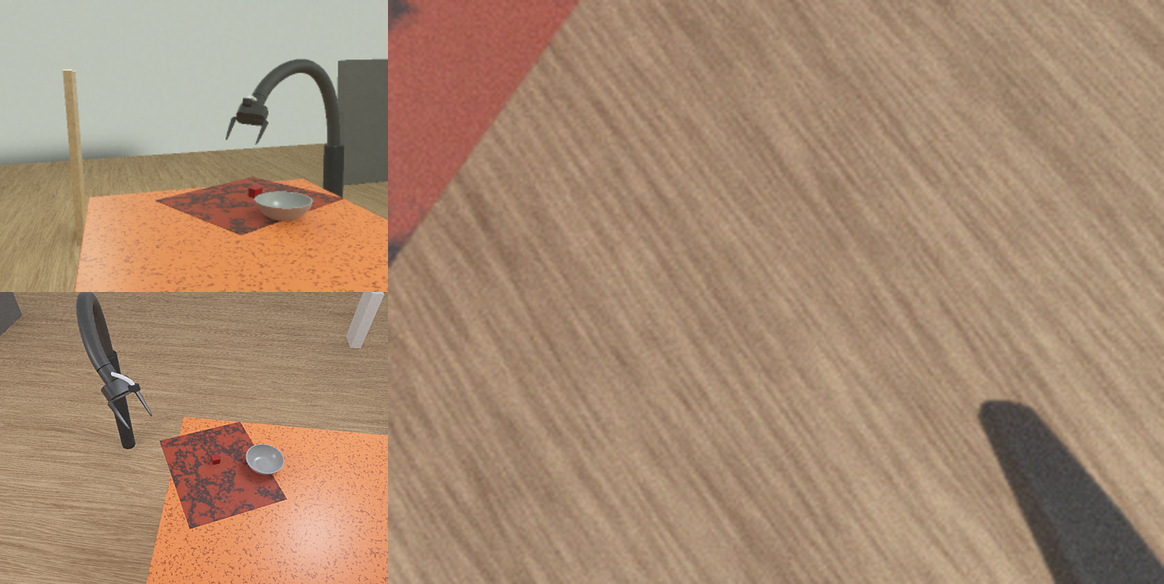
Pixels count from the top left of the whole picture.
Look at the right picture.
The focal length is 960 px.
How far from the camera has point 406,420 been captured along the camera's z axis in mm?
859

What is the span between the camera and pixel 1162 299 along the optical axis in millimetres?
1144

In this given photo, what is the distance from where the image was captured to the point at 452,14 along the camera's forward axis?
255 millimetres

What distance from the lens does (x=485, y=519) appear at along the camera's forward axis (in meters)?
0.858

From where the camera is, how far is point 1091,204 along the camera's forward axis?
1156mm
